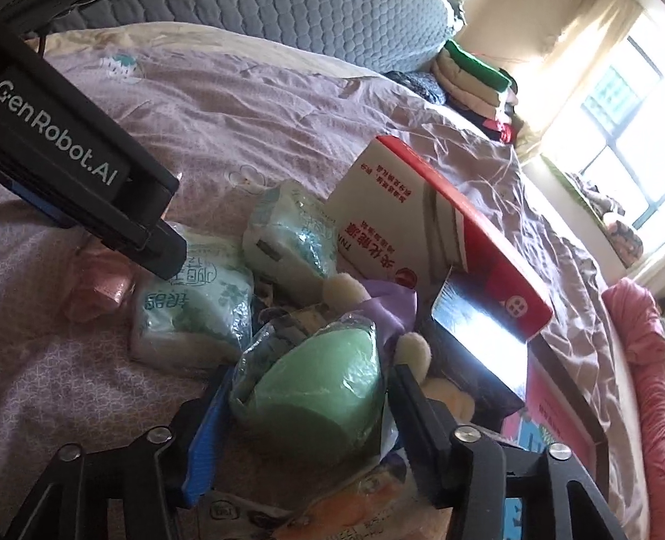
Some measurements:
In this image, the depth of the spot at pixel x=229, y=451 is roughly 0.11m.
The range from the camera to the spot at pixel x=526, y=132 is 2.08m.
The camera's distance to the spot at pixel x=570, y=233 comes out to 1.29m.
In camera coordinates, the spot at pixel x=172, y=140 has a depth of 0.20m.
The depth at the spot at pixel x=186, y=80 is 0.28m.
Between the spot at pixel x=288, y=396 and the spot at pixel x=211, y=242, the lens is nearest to the spot at pixel x=288, y=396.
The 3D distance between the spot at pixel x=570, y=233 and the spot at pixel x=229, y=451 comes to 1.71m.
